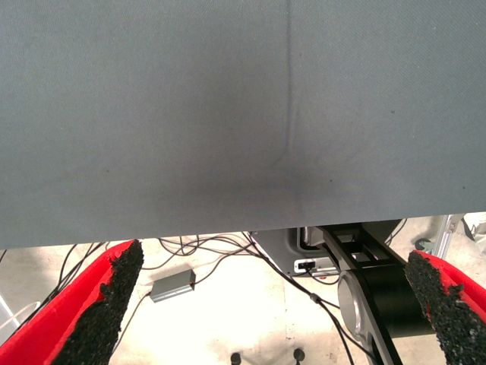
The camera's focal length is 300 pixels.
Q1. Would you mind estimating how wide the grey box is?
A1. 0.09 metres

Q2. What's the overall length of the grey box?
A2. 0.23 metres

